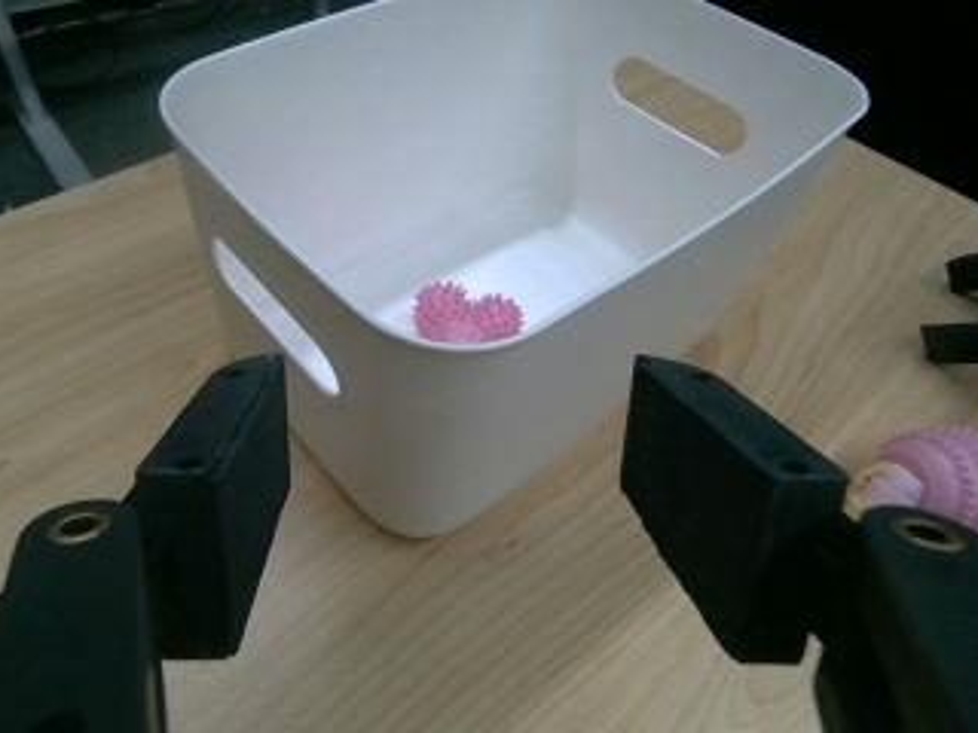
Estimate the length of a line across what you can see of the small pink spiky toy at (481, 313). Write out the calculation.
True size ≈ 5.7 cm
Edges: (414, 313), (524, 313)
Size in pixels = 524 − 414 = 110 px
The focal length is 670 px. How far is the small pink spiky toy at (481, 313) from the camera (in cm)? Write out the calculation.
Depth = focal length × true size / size in pixels = 670 × 5.7 / 110 = 34.7 cm
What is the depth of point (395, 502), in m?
0.264
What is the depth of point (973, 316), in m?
0.409
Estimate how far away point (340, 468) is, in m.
0.281
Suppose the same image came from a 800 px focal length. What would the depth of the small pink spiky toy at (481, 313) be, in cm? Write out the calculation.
Depth = focal length × true size / size in pixels = 800 × 5.7 / 110 = 41.5 cm
